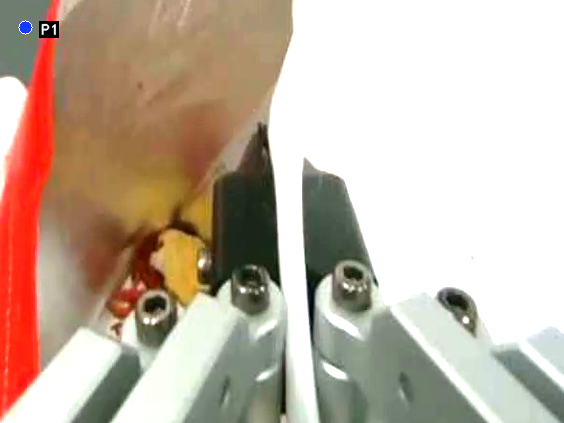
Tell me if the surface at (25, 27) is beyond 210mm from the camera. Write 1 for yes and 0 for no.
1
